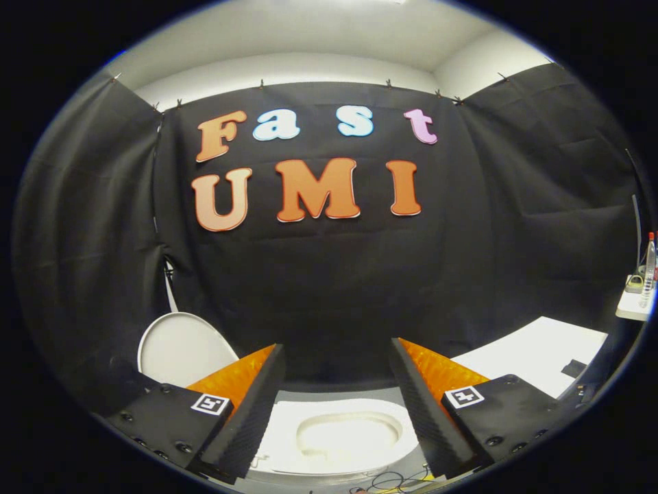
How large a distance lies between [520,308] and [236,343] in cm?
177.7

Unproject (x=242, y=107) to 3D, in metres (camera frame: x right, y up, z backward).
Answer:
(-0.517, 0.959, -1.016)

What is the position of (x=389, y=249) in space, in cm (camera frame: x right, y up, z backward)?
(30.1, -1.2, -108.8)

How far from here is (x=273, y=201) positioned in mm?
1051

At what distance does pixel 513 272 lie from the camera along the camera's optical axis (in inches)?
38.25

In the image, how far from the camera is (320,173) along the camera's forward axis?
1049mm

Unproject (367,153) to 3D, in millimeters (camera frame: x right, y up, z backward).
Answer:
(196, 557, -1059)

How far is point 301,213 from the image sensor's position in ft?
3.47

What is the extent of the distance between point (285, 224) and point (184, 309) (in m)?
0.94

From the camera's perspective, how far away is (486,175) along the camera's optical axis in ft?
3.44

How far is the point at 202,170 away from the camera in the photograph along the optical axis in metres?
1.03

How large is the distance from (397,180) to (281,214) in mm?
615

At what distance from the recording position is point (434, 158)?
1082mm

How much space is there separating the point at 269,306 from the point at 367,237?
65.6cm

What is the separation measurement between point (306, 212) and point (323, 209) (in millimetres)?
87

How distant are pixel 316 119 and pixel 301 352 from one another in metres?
1.51

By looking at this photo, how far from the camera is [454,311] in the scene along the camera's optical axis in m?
1.11

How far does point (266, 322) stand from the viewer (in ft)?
3.79
